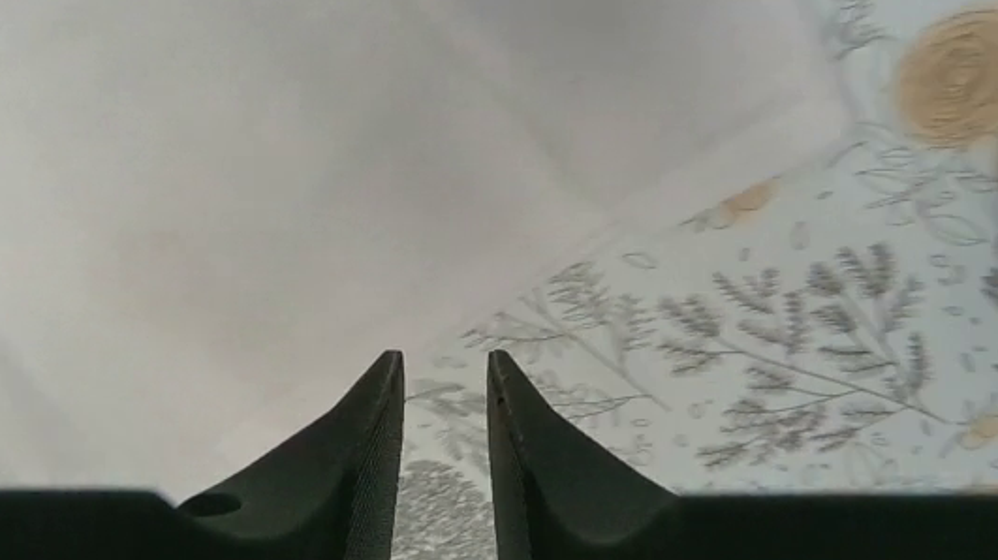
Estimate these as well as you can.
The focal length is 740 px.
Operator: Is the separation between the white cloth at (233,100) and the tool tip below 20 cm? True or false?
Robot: True.
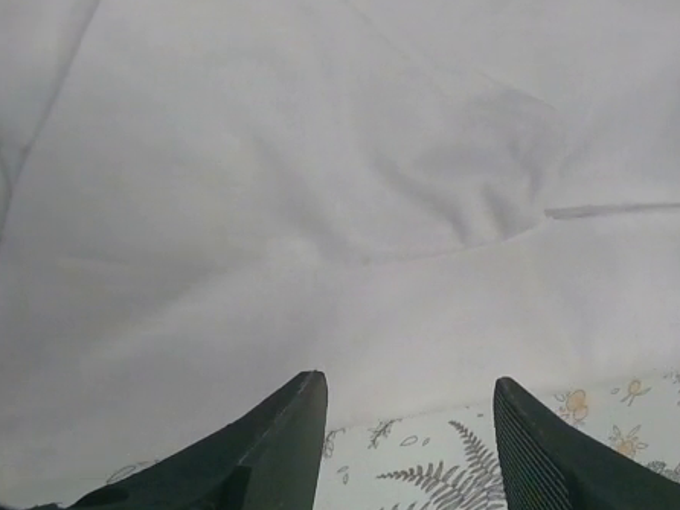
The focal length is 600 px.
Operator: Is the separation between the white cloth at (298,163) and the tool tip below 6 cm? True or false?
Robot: False.
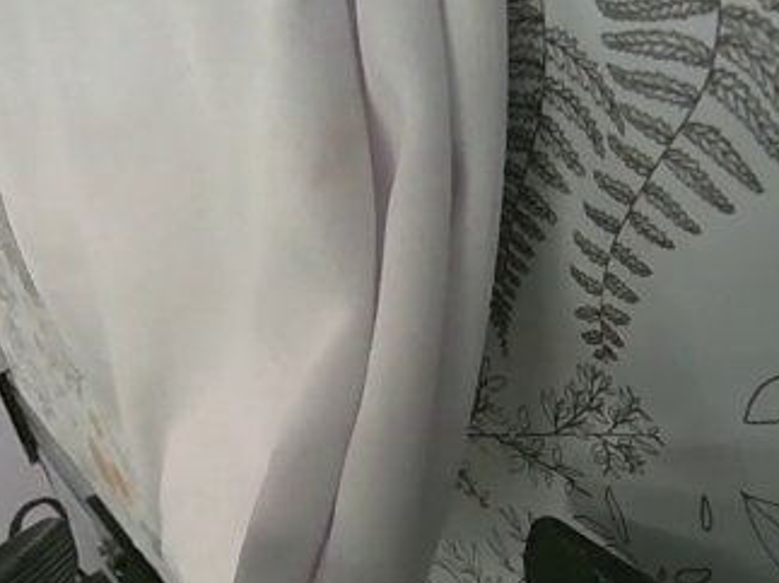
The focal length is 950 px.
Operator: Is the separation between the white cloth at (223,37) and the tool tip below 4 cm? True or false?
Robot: False.
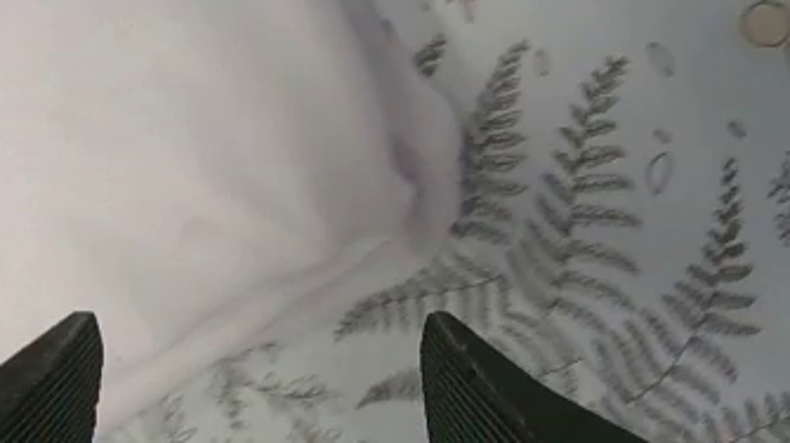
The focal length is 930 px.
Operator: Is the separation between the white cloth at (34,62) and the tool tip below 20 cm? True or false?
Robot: True.
